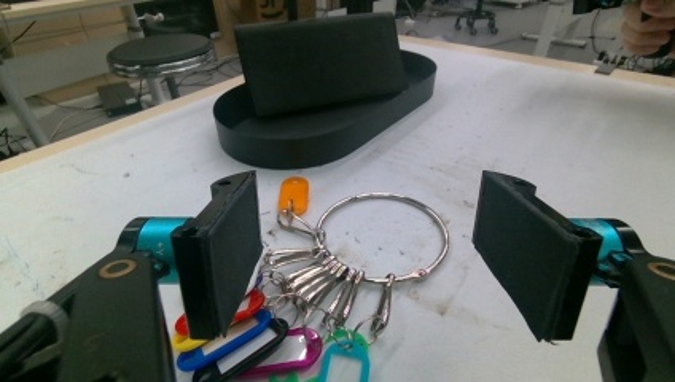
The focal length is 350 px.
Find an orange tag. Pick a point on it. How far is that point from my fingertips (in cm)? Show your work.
Where the fingertips would meet: at (367, 213), depth ~ 11.4 cm
Orange tag: at (293, 194), depth ~ 26.5 cm
Forward = object depth - fingertip depth = 26.5 - 11.4 = 15.1 cm
Right of the fingertips ~ -4.3 cm
Down from the fingertips ~ -0.4 cm
Straight-line distance = sqrt(forward**2 + right**2 + down**2) = sqrt(15.1**2 + (-4.3)**2 + (-0.4)**2) = 15.7 cm
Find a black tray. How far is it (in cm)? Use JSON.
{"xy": [303, 139], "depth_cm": 28.2}
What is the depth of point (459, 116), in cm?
37.7
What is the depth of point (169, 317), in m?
0.186
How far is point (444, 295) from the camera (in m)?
0.195
